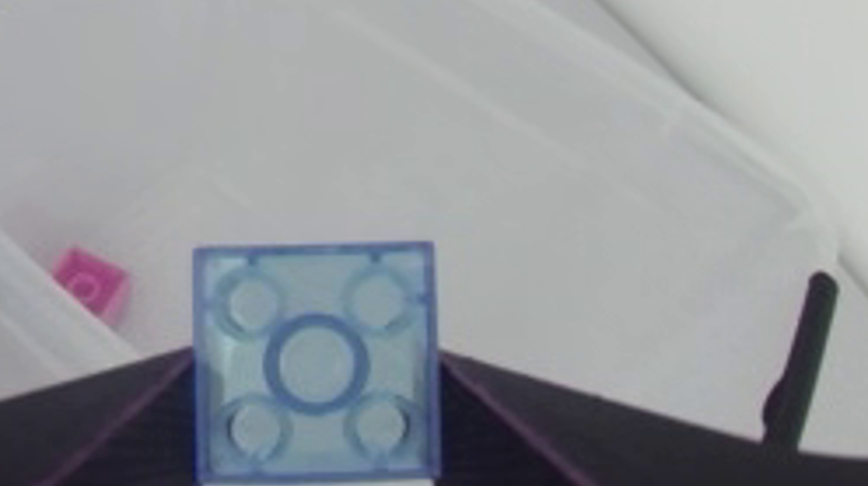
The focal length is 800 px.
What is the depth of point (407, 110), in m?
0.304
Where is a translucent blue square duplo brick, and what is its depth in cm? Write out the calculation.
Pixel: (316, 316)
Opposite edges: (312, 245), (318, 479)
Apparent span = √((318 − 312)² + (479 − 245)²) = 234 px
Actual span ≈ 3.0 cm
Distance from the camera = focal length × actual span ÷ apparent span = 800 × 3.0 ÷ 234 = 10.3 cm
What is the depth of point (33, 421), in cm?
6.5
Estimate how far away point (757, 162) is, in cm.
23.8
